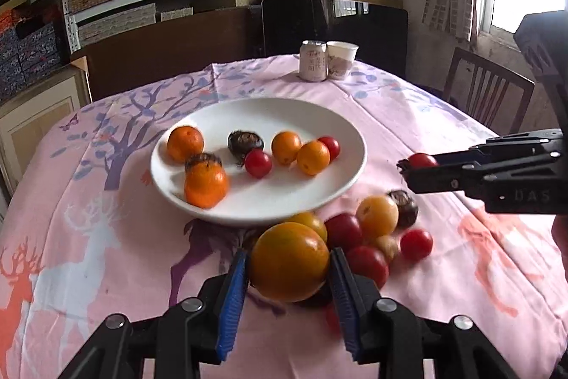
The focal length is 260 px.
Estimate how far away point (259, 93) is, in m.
0.502
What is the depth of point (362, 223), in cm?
22.3
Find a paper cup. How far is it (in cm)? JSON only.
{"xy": [342, 59], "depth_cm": 53.3}
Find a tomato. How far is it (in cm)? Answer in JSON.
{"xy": [422, 159], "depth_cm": 17.8}
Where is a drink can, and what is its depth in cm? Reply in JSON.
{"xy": [313, 61], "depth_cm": 52.7}
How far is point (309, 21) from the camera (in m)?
1.112
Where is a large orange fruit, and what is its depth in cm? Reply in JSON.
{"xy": [289, 260], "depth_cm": 10.7}
